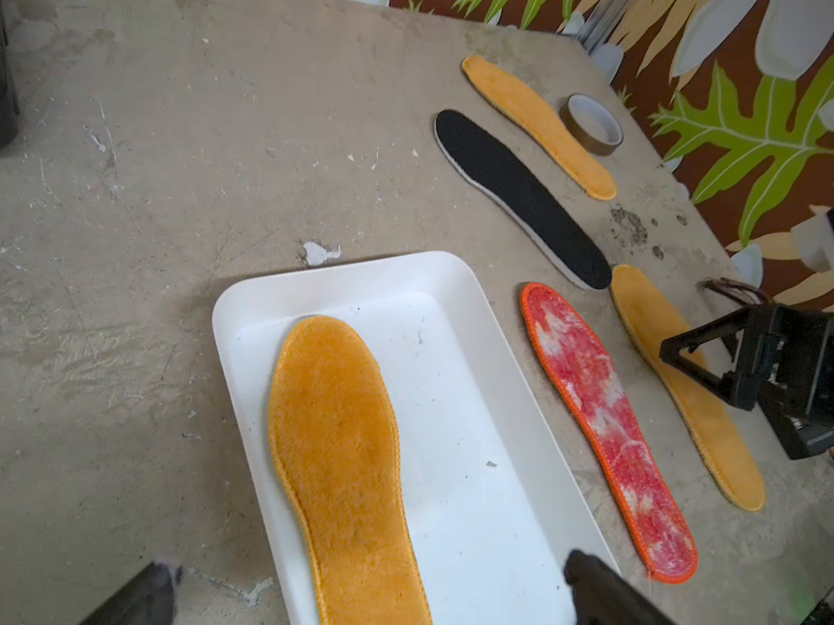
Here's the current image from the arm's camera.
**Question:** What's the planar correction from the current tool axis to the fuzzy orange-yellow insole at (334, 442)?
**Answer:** left by 0.028 m, then down by 0.067 m

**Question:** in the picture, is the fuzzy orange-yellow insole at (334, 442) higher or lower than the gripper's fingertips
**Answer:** higher

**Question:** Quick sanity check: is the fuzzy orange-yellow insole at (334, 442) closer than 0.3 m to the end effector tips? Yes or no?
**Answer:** yes

